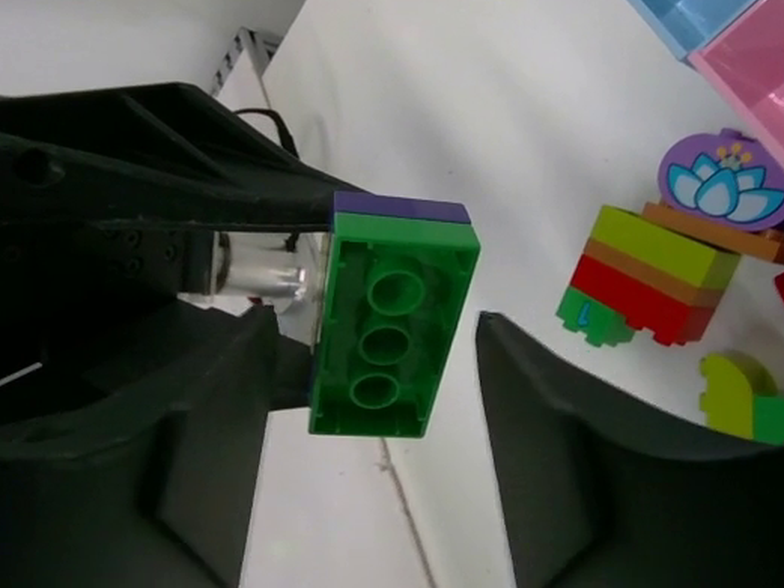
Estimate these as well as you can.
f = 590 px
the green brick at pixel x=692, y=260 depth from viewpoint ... 276 mm.
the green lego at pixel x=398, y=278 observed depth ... 136 mm.
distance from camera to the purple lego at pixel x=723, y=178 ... 269 mm.
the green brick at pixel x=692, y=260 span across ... 18 mm.
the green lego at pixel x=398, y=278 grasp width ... 31 mm.
